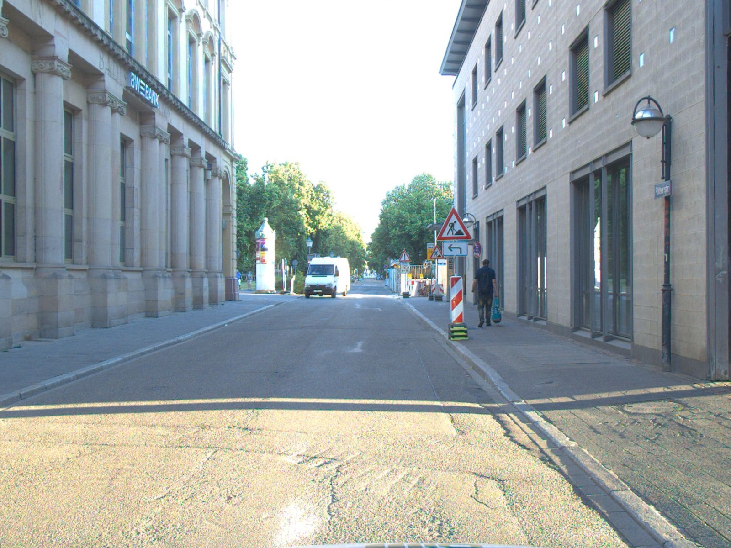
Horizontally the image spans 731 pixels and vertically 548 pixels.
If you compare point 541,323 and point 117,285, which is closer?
point 541,323

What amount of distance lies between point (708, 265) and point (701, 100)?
207 cm

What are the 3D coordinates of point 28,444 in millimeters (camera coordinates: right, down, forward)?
(-3192, 1543, 7091)

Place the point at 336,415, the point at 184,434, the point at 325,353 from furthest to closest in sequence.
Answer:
the point at 325,353 → the point at 336,415 → the point at 184,434

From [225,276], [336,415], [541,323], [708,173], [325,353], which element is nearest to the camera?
[336,415]

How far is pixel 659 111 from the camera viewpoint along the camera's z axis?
11.0 meters

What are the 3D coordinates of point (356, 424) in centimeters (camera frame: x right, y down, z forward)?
(-10, 150, 772)

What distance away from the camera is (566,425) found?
753 cm

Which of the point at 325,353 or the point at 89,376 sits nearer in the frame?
the point at 89,376

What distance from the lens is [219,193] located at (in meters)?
33.7

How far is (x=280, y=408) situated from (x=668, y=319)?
18.6 ft

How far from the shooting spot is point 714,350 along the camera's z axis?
9.27 m

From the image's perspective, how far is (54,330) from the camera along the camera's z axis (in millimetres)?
16341

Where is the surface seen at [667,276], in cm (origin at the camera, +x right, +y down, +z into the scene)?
(443, 3, 1070)

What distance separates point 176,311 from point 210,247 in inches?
250

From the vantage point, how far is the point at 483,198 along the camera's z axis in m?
28.5

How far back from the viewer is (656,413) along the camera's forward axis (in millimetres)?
7806

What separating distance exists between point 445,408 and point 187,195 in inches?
824

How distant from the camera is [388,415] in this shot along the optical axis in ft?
26.9

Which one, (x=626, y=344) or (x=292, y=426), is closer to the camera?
(x=292, y=426)

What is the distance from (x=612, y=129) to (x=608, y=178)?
1265mm

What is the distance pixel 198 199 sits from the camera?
99.7ft

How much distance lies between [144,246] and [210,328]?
4633 mm
